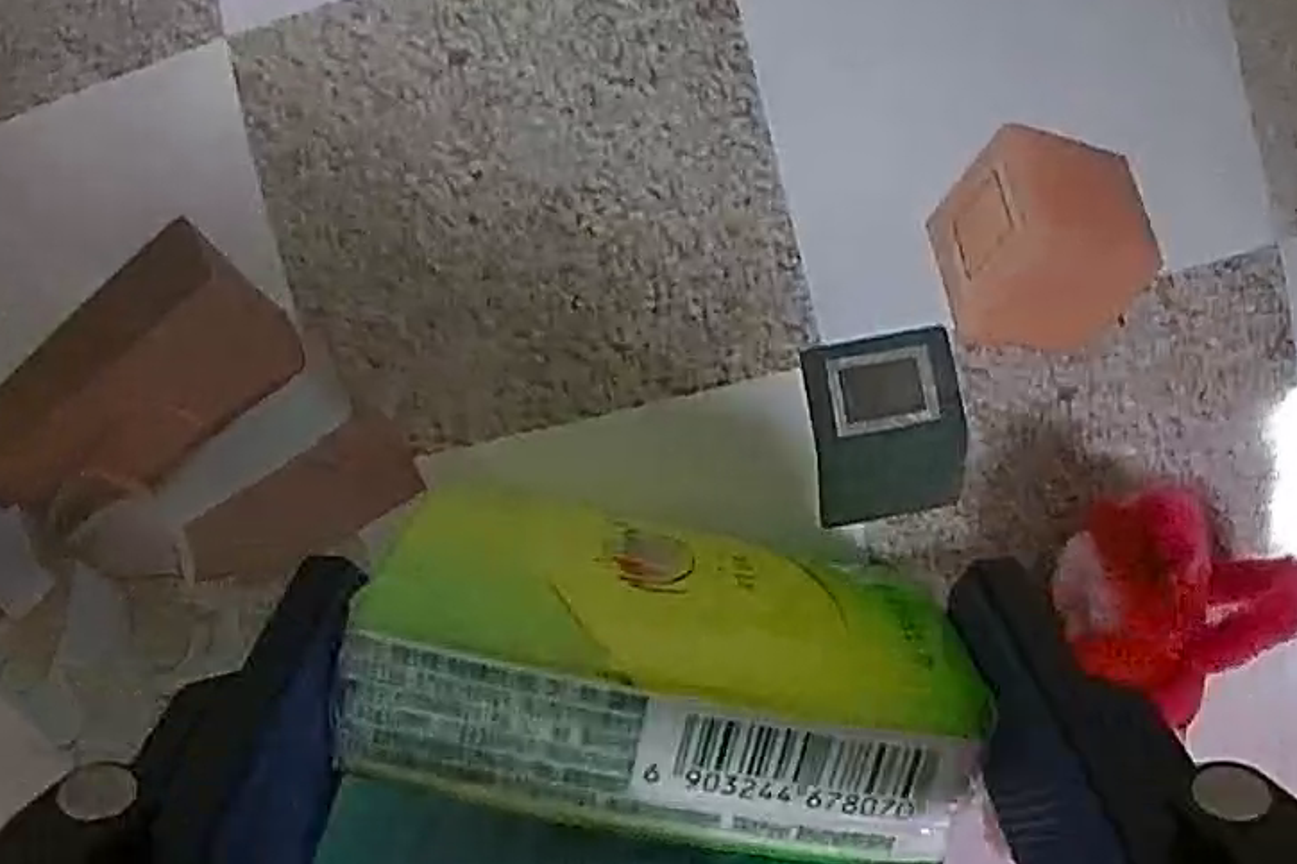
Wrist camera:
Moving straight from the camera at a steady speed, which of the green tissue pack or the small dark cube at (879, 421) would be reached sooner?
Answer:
the green tissue pack
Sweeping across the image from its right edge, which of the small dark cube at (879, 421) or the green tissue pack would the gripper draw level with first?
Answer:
the small dark cube
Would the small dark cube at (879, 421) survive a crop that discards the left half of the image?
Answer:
yes
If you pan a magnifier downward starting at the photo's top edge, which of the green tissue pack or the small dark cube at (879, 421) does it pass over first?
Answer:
the small dark cube
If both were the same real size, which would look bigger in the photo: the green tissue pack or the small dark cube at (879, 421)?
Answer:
the green tissue pack
